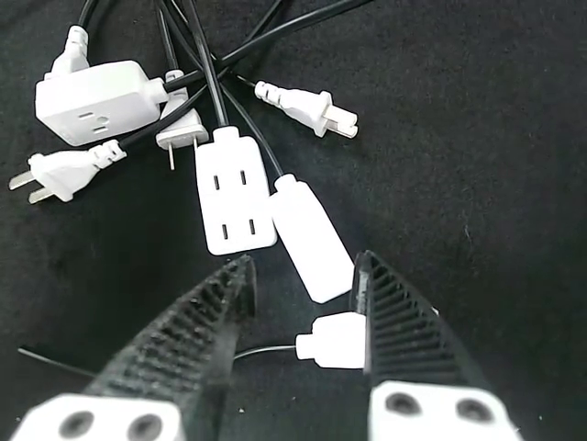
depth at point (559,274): 18.0 centimetres.
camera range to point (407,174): 19.4 centimetres.
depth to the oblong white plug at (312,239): 16.4 centimetres.
